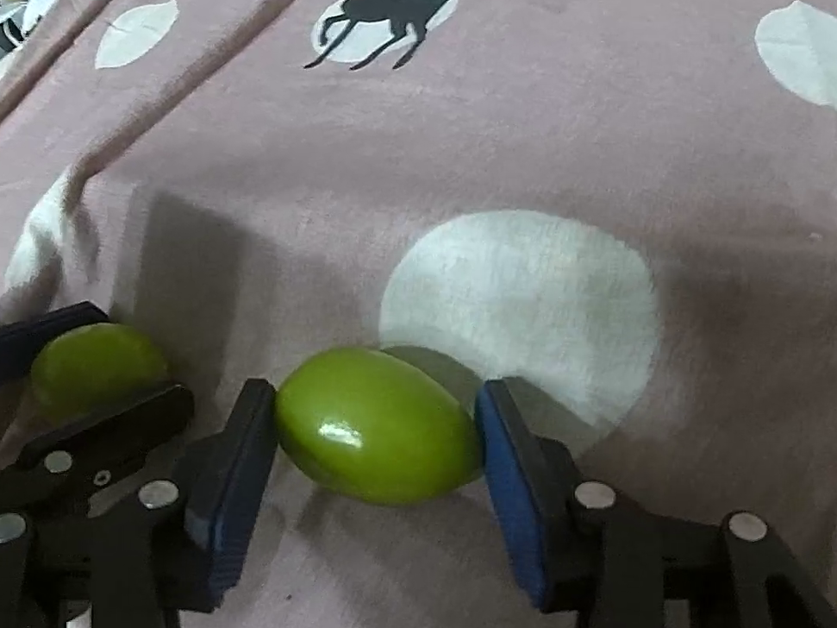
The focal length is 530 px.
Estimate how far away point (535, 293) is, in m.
0.114
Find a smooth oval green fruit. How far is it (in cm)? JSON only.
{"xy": [371, 427], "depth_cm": 10.0}
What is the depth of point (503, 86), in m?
0.178
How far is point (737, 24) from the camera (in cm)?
16.3
